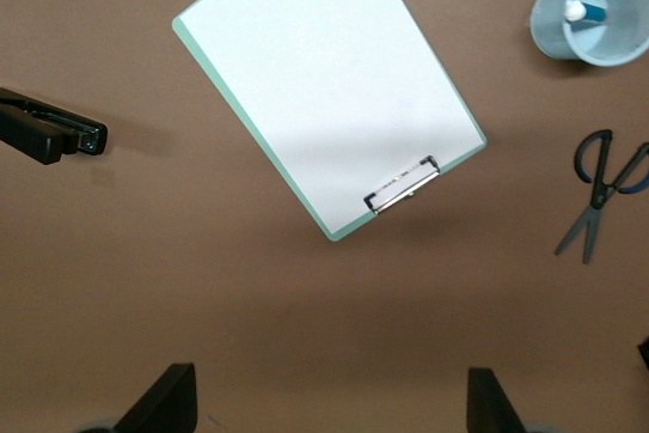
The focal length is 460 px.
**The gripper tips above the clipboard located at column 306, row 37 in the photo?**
no

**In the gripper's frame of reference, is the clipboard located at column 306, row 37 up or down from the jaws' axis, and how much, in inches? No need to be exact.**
8 up

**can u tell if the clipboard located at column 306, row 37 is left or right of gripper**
left

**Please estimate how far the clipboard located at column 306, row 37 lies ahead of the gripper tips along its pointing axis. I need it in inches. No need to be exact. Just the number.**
14

